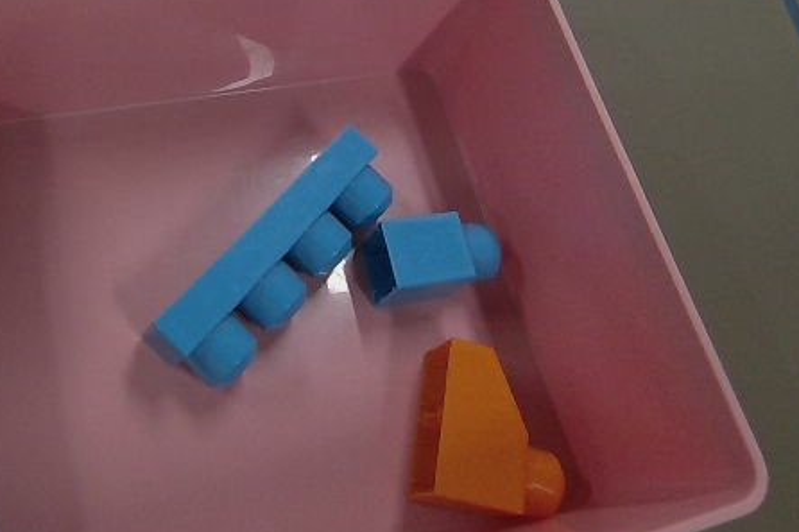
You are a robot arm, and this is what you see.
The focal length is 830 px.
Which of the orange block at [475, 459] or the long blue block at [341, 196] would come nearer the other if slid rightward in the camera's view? the long blue block
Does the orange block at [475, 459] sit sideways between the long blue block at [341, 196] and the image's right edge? yes
